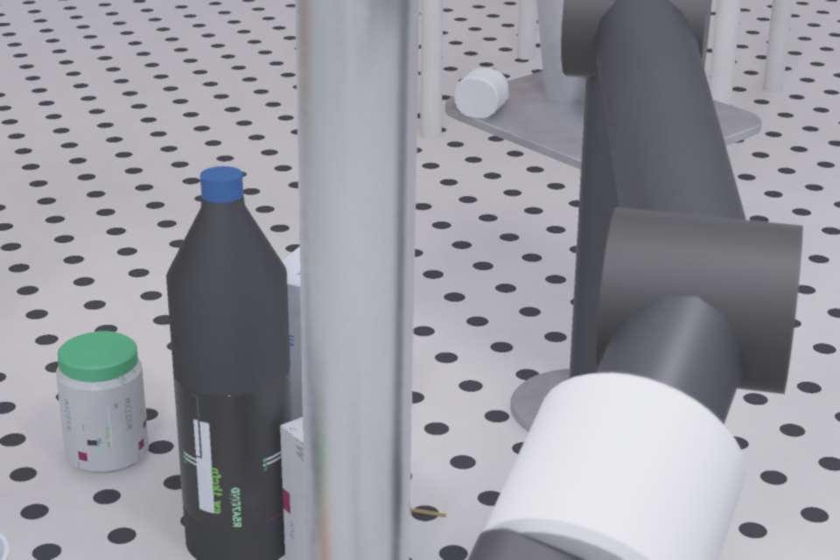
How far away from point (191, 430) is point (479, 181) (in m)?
0.831

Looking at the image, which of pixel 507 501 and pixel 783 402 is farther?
pixel 783 402

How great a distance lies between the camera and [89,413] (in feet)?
4.143

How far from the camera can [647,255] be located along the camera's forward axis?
1.808 feet

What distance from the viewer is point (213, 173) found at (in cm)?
107.9

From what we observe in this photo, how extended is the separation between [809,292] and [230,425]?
2.460 feet

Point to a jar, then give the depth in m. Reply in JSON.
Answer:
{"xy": [101, 402], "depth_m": 1.259}

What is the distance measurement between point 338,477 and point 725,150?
33.1 cm

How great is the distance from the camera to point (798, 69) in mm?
2302

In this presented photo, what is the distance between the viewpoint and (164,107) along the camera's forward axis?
6.993ft

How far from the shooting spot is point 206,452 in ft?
3.714

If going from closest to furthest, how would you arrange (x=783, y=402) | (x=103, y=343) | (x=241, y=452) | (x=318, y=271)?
(x=318, y=271), (x=241, y=452), (x=103, y=343), (x=783, y=402)

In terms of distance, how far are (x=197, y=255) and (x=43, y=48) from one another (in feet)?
4.612

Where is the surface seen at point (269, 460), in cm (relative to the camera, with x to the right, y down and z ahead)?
(-11.3, 13.6, 114.4)

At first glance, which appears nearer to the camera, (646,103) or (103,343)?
(646,103)

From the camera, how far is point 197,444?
1.133 meters

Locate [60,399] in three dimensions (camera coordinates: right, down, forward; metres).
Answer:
(-0.301, 0.100, 1.276)

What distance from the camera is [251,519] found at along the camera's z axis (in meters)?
1.157
